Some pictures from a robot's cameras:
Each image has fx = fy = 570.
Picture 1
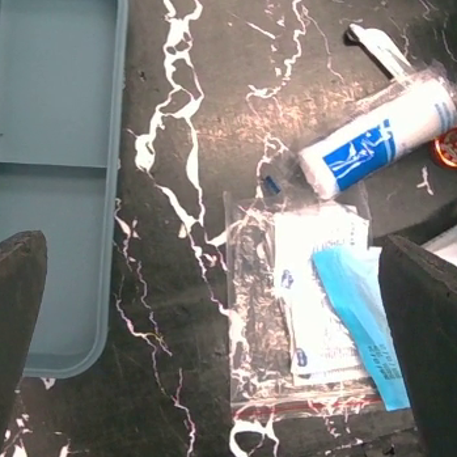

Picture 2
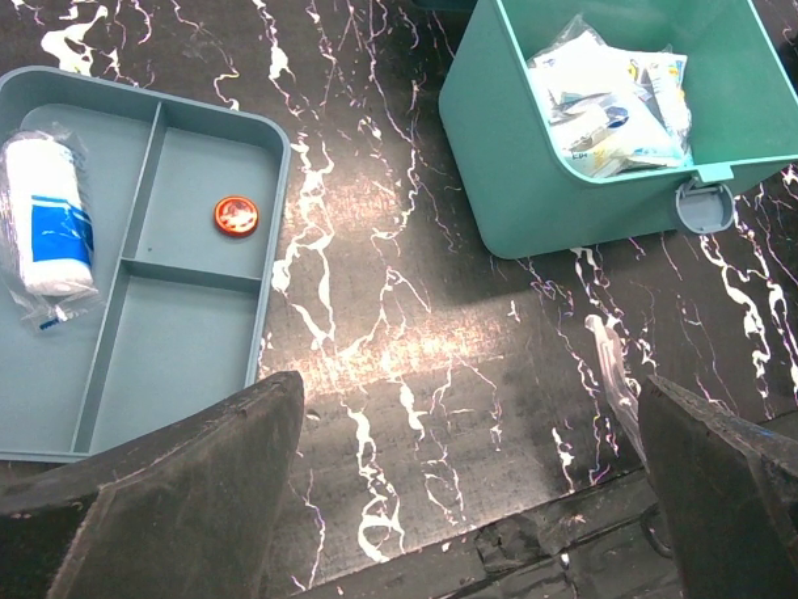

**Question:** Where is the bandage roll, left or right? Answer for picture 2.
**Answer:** left

